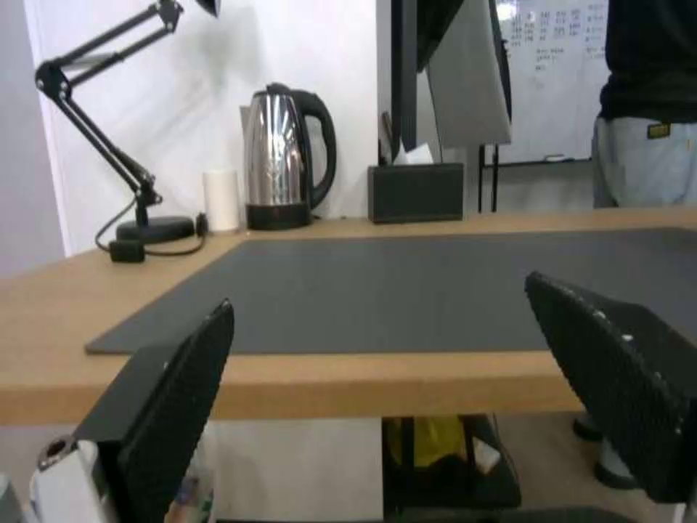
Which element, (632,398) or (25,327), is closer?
(632,398)

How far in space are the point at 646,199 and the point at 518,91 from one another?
1.75m

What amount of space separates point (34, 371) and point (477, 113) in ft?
6.17

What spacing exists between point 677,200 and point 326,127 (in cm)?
103.7

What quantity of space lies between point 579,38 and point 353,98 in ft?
8.11

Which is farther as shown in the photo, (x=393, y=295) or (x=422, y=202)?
(x=422, y=202)

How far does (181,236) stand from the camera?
703mm

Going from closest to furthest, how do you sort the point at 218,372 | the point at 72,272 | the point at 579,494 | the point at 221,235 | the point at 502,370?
the point at 218,372, the point at 502,370, the point at 72,272, the point at 221,235, the point at 579,494

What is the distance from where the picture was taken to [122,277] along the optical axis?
0.46 m

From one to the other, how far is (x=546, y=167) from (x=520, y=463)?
6.781 feet

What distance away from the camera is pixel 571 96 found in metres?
2.55

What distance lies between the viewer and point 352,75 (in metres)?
0.82

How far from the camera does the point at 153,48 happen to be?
82.7 cm

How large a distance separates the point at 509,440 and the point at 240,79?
1.43m

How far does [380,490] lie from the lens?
1.03 meters

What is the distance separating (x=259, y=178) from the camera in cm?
72.7

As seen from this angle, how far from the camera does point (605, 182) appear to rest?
1.19m

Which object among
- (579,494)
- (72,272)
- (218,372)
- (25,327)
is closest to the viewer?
(218,372)

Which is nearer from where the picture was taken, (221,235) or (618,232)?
(618,232)

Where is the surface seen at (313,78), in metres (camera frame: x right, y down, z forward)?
(-0.085, -0.333, 0.824)

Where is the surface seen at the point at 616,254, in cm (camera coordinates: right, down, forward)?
(35.5, -1.4, 46.9)

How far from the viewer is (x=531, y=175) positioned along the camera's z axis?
283.4 cm

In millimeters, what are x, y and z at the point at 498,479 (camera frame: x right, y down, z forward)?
(506, 538, 1204)
